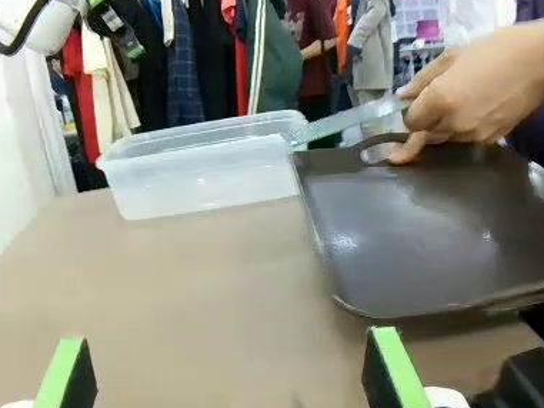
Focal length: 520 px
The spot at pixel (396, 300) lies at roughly 38 cm from the camera.
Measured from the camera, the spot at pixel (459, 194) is 54 cm away.
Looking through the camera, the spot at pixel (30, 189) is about 185 cm away.
